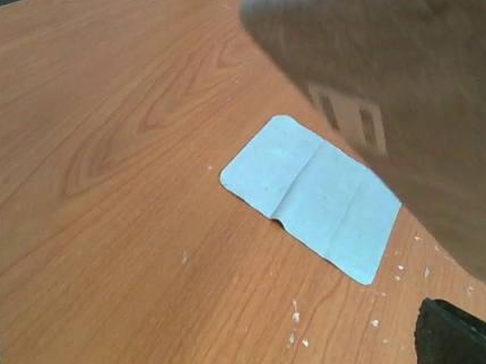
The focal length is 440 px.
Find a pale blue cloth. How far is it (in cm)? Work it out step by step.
Position in the image: (298, 180)
Edges: (248, 143), (386, 242)
Apparent size = √((386 - 248)² + (242 - 143)²) = 170 px
Actual size ≈ 13.9 cm
Depth = focal length · actual size / apparent size = 440 · 13.9 / 170 = 36.0 cm
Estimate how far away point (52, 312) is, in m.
0.234
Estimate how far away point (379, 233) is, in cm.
35.9
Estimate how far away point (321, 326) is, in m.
0.281
